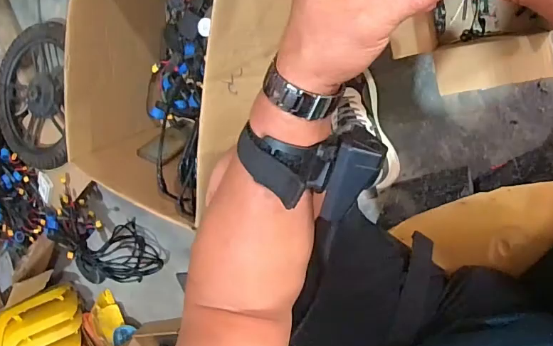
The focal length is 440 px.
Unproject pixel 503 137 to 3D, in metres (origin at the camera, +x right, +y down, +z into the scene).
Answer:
(0.413, -0.058, 0.724)

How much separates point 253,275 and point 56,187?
3.417ft

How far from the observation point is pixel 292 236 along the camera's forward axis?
331 millimetres

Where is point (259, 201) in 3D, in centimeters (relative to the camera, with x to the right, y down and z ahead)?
(-1.2, 2.1, 31.4)

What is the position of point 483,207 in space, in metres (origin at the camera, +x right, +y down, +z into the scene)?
(0.257, 0.051, 0.512)

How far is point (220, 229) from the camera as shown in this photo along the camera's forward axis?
0.333 m

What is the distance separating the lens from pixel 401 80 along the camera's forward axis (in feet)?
2.507

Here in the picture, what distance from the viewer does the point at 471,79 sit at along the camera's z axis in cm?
60.6

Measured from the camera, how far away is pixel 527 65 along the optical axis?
1.842 feet

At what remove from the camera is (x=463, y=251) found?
1.691 ft

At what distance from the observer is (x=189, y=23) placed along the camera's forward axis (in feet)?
2.729

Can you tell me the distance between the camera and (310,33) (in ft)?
0.804

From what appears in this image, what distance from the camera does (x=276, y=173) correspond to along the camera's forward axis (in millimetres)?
294
